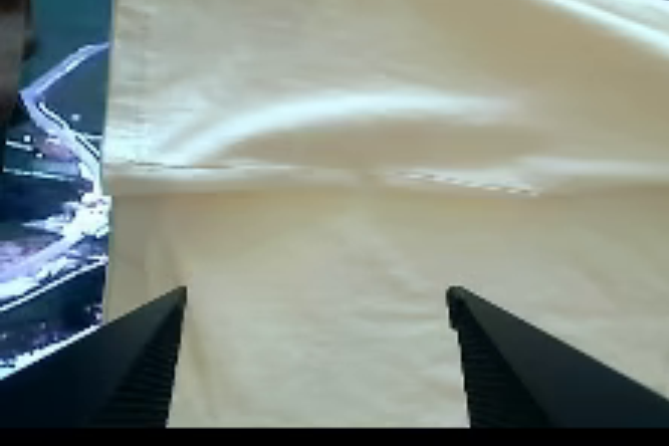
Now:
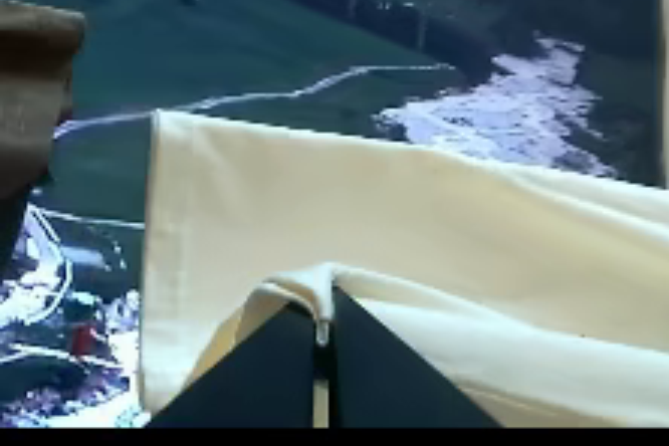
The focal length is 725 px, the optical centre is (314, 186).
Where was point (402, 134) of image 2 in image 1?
hidden
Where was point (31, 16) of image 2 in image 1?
out of view
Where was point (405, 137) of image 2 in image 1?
hidden
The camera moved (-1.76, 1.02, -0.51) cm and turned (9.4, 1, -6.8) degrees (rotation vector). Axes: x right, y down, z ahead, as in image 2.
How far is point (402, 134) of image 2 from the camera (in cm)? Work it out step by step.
Same point in image 1: hidden, so can't triangulate
Estimated depth ≈ 44.9 cm
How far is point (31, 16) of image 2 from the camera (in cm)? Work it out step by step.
Same point in image 1: out of view, so can't triangulate
Estimated depth ≈ 33.6 cm
